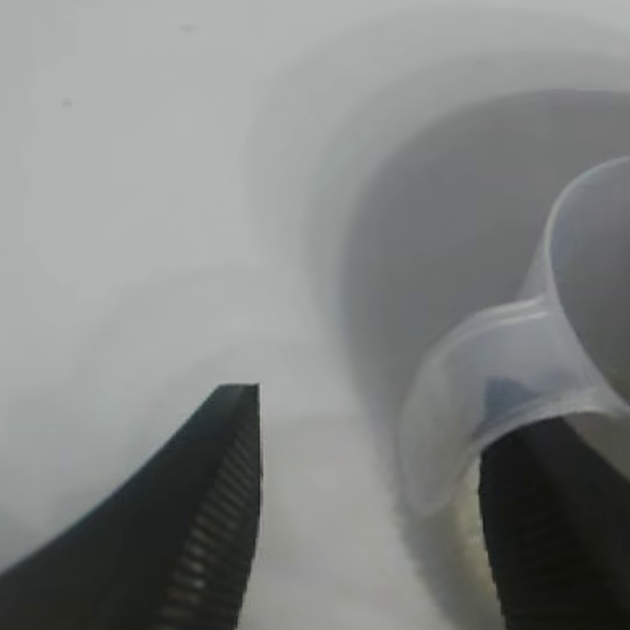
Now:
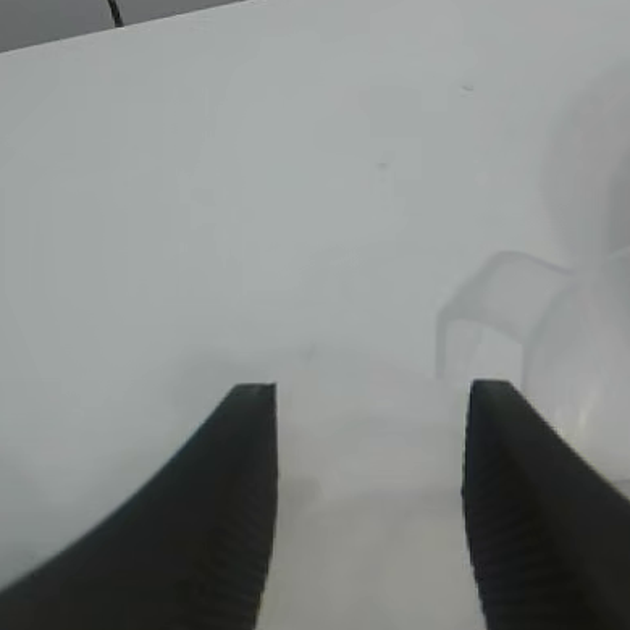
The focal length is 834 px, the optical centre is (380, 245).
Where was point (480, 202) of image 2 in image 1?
[174, 164]
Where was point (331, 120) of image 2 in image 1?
[13, 52]
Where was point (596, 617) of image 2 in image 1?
on the gripper
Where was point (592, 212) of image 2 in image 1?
[296, 185]
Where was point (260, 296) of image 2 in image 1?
out of view
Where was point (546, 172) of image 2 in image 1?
[255, 137]
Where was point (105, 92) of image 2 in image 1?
out of view
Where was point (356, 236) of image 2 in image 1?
[15, 190]
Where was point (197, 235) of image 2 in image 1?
out of view
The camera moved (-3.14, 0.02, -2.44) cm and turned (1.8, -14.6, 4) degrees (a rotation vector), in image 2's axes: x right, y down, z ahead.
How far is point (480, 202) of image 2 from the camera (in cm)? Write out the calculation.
Same point in image 1: (174, 164)
Lens distortion: small
Corrected for the turn = (174, 164) rotated by (-1.8, 14.6, -4) degrees = (387, 199)
Parallax in x = 387 − 480 = -93 px
Pixels from centre = 387 − 380 = 7 px
Depth = (focal length × move right − pixels from centre × move ahead) / parallax = (834 × (-3.14) − 7 × (-2.44)) / (-93) = (-2618.76 − (-17.08)) / (-93) = -2601.68 / (-93) = 28.0 cm
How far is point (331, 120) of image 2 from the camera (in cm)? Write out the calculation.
Same point in image 1: (13, 52)
Lens distortion: small
Corrected for the turn = (13, 52) rotated by (-1.8, 14.6, -4) degrees = (237, 110)
Parallax in x = 237 − 331 = -94 px
Pixels from centre = 237 − 380 = -143 px
Depth = (focal length × move right − pixels from centre × move ahead) / parallax = (834 × (-3.14) − (-143) × (-2.44)) / (-94) = (-2618.76 − 348.92) / (-94) = -2967.68 / (-94) = 31.6 cm
